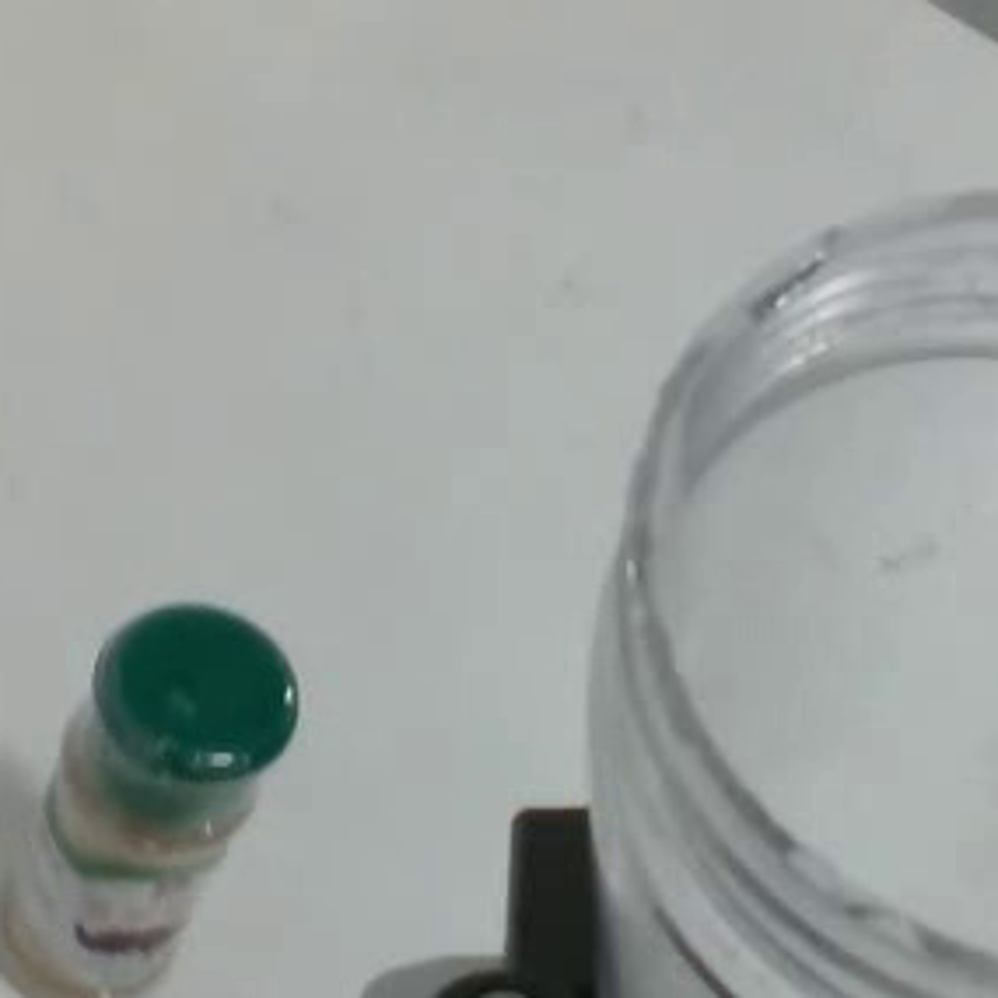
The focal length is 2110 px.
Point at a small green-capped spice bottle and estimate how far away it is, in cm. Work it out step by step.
Location: (187, 716)
Opposite edges: (57, 765), (226, 850)
Apparent size = sqrt((226 - 57)**2 + (850 - 765)**2) = 189 px
Real size ~ 3.5 cm
Distance from the camera = focal length * real size / apparent size = 2110 * 3.5 / 189 = 39.1 cm
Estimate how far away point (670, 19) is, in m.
0.689
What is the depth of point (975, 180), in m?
0.702
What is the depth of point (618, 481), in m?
0.578
